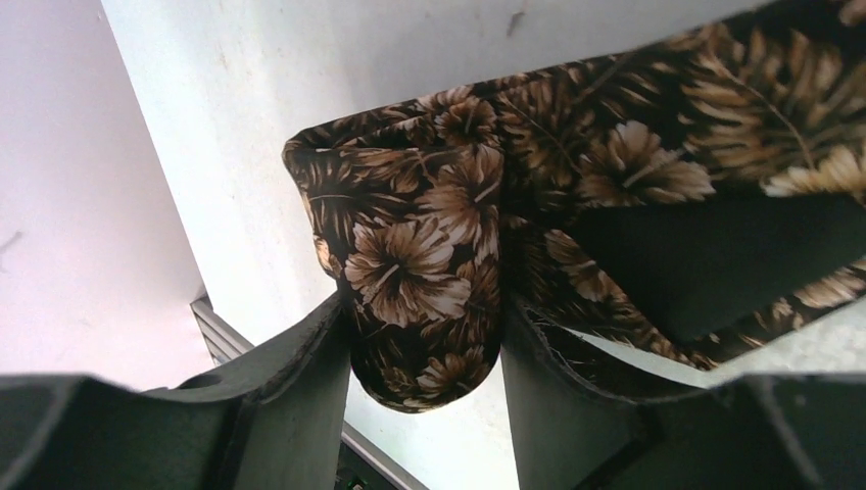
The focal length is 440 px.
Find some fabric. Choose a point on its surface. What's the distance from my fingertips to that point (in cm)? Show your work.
Where the fingertips would meet: at (428, 298), depth ≈ 14.9 cm
Fabric: at (623, 189), depth ≈ 10.0 cm
Forward = object depth - fingertip depth = 10.0 - 14.9 = -4.9 cm
Right of the fingertips ≈ 4.5 cm
Down from the fingertips ≈ -3.1 cm
Total distance = sqrt(forward^2 + right^2 + down^2) = sqrt((-4.9)^2 + 4.5^2 + (-3.1)^2) = 7.3 cm
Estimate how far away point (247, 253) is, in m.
0.309
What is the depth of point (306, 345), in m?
0.094
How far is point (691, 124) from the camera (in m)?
0.084
